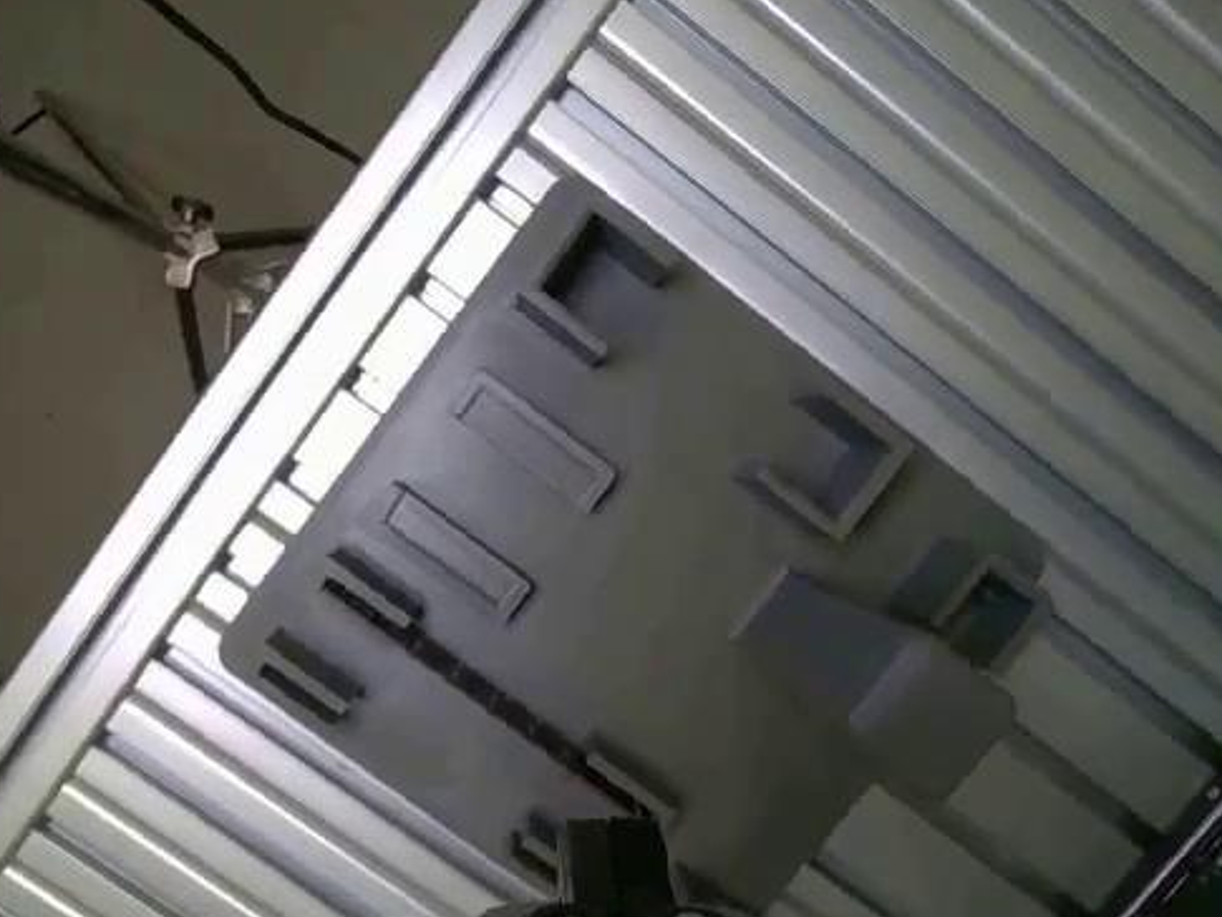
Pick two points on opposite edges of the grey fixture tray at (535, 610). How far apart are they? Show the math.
Physical span: about 19.8 cm
Opposite edges: (491, 851), (835, 381)
Span in pixels = sqrt((835 - 491)^2 + (851 - 381)^2) = 582 px
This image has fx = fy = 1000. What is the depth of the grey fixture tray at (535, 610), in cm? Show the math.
Distance = focal length * physical span / span in pixels = 1000 * 19.8 / 582 = 34.0 cm
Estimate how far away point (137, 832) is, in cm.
36.5
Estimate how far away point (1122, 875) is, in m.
0.37
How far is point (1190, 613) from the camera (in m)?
0.36
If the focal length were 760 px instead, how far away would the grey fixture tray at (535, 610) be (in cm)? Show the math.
Distance = focal length * physical span / span in pixels = 760 * 19.8 / 582 = 25.9 cm
